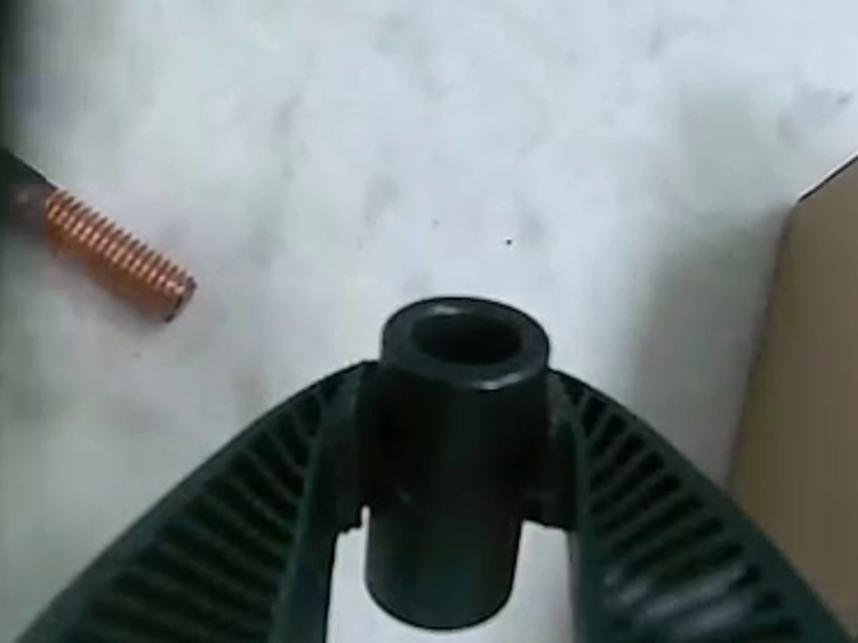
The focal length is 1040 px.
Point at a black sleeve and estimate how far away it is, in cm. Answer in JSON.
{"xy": [453, 455], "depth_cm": 12.1}
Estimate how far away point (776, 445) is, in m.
0.191
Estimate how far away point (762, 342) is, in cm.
21.7
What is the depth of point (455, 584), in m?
0.131
